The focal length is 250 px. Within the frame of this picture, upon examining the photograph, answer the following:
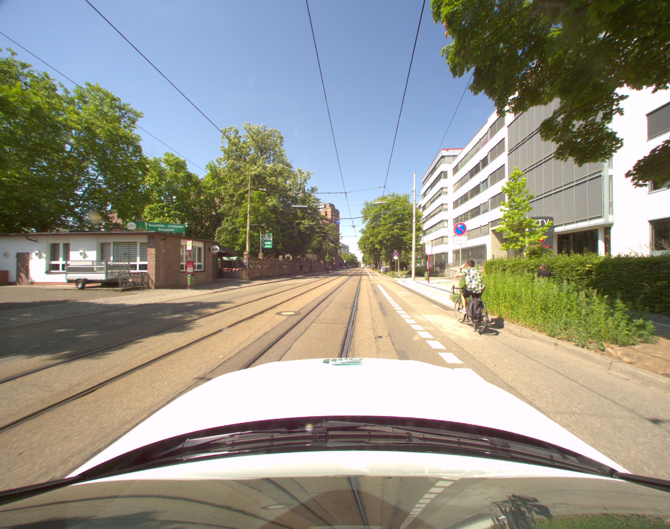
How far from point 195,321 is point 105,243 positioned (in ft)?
47.3

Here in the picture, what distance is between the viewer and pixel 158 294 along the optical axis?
12954 millimetres

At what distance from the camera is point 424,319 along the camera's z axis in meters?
7.02

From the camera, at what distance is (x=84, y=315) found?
778 cm

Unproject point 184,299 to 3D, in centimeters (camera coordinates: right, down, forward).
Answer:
(-697, 161, 1124)

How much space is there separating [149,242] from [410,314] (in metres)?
15.7

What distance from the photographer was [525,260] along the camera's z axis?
13225 millimetres

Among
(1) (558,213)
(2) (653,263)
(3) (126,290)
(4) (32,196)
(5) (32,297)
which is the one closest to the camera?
(2) (653,263)

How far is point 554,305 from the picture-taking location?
6.13 meters

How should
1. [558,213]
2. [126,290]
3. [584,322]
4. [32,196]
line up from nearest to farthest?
[584,322], [126,290], [32,196], [558,213]

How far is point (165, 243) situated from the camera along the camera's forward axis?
52.1 ft

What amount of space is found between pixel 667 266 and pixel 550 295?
4.20 meters

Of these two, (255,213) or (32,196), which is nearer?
(32,196)

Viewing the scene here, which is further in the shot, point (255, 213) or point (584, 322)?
point (255, 213)

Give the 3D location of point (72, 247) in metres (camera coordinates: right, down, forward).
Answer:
(-16.77, -0.97, 15.73)

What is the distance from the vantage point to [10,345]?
4735 millimetres

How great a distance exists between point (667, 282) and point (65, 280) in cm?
2792

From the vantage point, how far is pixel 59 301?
32.9 feet

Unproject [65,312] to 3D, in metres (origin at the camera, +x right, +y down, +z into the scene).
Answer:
(-9.00, 1.59, 8.22)

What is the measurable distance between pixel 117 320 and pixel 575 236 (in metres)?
29.5

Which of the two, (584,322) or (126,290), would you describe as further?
(126,290)

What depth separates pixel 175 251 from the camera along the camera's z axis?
16719 mm

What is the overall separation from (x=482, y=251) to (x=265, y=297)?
33.4 metres
